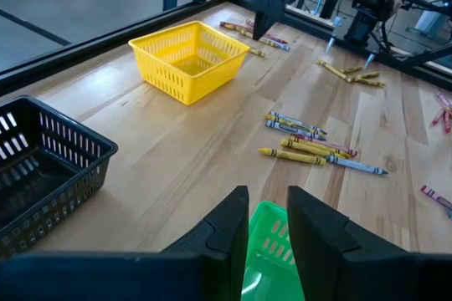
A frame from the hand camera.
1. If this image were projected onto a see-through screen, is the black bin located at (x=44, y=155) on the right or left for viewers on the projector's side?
left
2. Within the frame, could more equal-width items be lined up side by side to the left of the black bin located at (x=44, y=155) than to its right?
no
